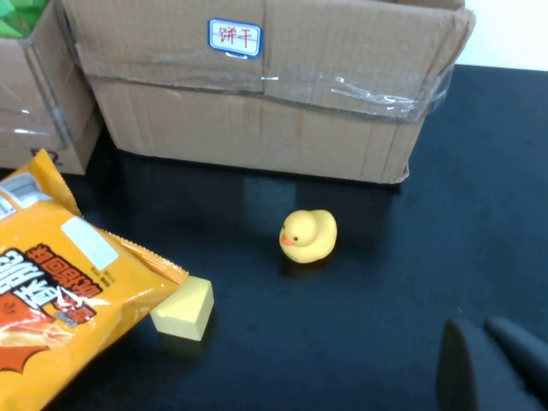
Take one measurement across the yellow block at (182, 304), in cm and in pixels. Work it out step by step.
Physical size ~ 4.7 cm
Opposite edges: (173, 335), (192, 276)
Size in pixels = sqrt((192 - 173)**2 + (335 - 276)**2) = 62 px
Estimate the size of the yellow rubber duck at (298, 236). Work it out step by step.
Physical size ~ 4.9 cm
Opposite edges: (279, 236), (336, 236)
Size in pixels = 336 - 279 = 57 px
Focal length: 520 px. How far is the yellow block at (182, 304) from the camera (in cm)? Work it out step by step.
Depth = focal length * physical size / size in pixels = 520 * 4.7 / 62 = 39.4 cm
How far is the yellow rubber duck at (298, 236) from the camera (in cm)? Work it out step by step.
Depth = focal length * physical size / size in pixels = 520 * 4.9 / 57 = 44.7 cm
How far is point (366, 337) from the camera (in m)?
0.40
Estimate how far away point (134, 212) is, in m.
0.47
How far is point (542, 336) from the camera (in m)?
0.41
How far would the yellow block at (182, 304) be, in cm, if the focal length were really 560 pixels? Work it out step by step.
Depth = focal length * physical size / size in pixels = 560 * 4.7 / 62 = 42.5 cm
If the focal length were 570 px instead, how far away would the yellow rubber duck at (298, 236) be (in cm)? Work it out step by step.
Depth = focal length * physical size / size in pixels = 570 * 4.9 / 57 = 49.0 cm
